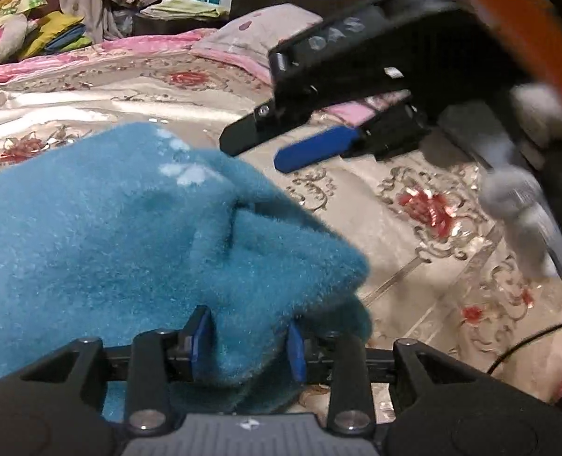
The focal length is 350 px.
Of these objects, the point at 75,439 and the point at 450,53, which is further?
the point at 450,53

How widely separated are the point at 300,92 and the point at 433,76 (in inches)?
2.36

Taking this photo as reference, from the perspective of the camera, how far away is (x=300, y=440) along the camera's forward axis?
0.055 meters

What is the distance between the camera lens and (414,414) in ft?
0.195

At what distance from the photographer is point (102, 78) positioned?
650 mm

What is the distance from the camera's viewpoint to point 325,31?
11.9 centimetres

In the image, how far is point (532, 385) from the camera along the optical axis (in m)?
0.228

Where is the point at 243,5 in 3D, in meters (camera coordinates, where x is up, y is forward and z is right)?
(0.955, 1.271, -0.138)

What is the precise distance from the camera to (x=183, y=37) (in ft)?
3.620

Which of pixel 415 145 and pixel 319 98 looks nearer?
pixel 319 98

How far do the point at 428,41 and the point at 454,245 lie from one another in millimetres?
321

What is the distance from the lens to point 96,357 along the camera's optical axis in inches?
3.12

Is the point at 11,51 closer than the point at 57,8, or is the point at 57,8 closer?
the point at 11,51

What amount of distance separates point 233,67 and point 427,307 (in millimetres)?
754

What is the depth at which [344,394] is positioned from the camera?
0.071 metres

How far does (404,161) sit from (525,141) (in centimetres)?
41.8

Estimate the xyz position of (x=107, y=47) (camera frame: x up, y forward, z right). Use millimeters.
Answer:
(600, 933, -553)

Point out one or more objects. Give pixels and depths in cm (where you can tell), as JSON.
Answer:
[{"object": "fuzzy teal garment", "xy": [133, 238]}, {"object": "floral satin bedspread", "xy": [106, 107], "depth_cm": 51.6}, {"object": "black cable", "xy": [531, 338]}]
